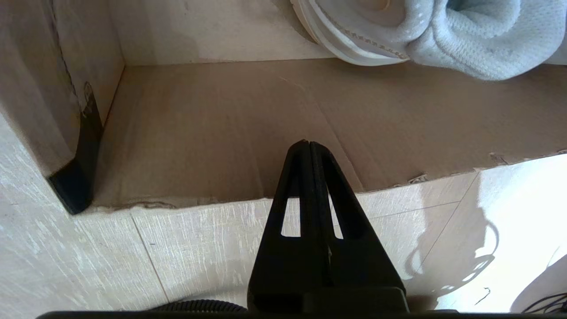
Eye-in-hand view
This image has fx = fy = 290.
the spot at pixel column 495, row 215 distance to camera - 17.3 in.
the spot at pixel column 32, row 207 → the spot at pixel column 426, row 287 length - 24.1 in.
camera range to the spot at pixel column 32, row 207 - 9.6 in.
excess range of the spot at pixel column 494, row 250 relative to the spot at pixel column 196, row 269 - 7.3 in.
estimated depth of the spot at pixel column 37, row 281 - 11.8 in.
